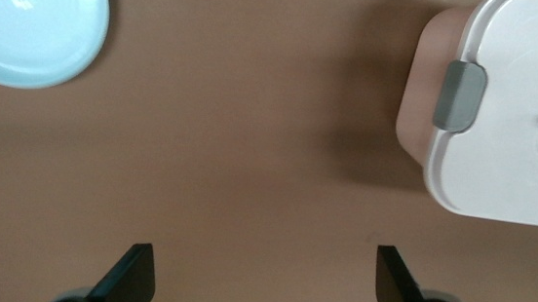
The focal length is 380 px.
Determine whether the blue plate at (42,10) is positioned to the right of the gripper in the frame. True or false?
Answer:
false
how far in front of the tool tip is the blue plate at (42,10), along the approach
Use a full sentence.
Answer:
The blue plate at (42,10) lies ahead of the gripper tips, along the gripper axis, by 25.6 centimetres.
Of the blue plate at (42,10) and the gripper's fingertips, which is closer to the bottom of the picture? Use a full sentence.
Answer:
The gripper's fingertips are closer to the bottom edge than the blue plate at (42,10).
